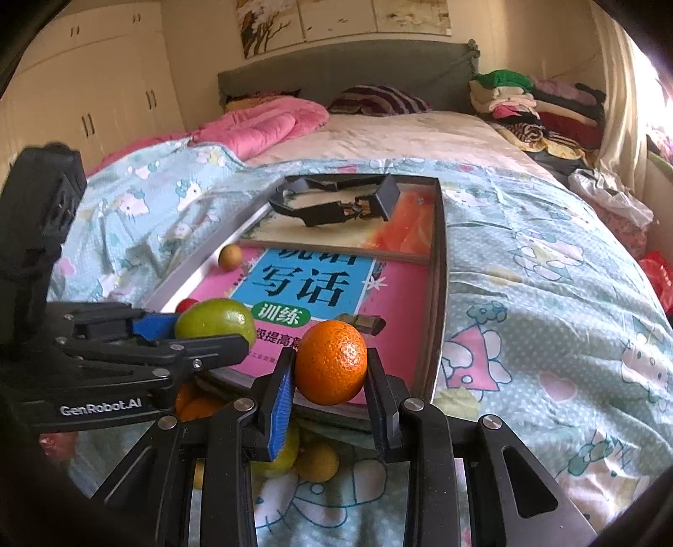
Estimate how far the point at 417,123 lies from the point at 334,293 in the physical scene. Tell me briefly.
Best guess: 42 inches.

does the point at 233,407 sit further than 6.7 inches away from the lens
No.

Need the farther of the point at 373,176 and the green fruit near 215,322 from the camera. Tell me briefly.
The farther one is the point at 373,176.

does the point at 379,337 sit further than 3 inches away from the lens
Yes.

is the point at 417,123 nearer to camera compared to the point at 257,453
No.

